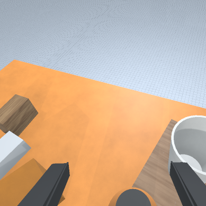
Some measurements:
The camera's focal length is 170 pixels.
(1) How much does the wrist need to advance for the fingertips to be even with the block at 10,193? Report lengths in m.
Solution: 0.111 meters.
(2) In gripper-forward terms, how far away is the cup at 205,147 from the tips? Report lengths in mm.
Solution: 168 millimeters.
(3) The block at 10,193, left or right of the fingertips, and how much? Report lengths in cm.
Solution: Left 14.4 centimeters.
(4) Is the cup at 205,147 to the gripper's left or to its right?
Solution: Right.
